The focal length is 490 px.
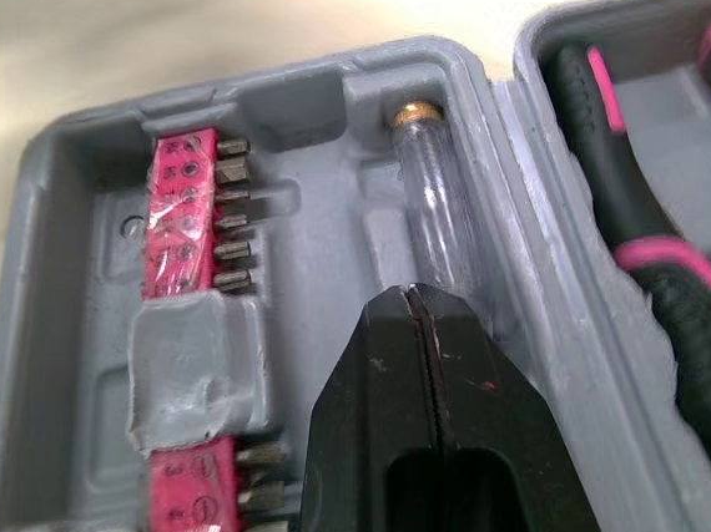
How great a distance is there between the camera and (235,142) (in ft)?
0.41

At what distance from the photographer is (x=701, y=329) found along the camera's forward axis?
8.8cm

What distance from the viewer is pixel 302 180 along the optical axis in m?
0.13

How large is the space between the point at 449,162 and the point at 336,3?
3.21 inches

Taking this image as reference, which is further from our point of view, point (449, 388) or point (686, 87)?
point (686, 87)

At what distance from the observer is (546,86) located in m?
0.12

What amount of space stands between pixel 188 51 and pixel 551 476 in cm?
16.5

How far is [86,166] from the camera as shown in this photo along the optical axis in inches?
5.27

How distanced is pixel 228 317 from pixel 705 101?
0.414 ft

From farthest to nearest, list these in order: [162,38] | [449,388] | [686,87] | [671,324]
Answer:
[162,38] → [686,87] → [671,324] → [449,388]

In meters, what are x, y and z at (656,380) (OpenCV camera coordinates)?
(0.055, 0.021, 0.088)

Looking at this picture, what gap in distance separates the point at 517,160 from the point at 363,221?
1.49 inches

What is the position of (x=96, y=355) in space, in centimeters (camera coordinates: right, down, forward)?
(-6.2, 2.2, 11.8)

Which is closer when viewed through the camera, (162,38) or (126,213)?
(126,213)

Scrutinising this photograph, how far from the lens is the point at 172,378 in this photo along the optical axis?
0.342 ft

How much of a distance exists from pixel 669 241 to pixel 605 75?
0.04 meters

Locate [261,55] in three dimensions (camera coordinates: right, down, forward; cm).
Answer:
(-3.0, -6.8, 15.7)

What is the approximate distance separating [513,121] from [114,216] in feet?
0.35

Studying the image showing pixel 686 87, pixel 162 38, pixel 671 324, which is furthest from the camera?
pixel 162 38

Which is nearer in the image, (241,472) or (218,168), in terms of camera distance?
(241,472)

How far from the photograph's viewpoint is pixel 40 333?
0.366 feet

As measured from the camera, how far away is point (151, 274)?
116 mm

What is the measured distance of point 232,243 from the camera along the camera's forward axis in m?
0.12
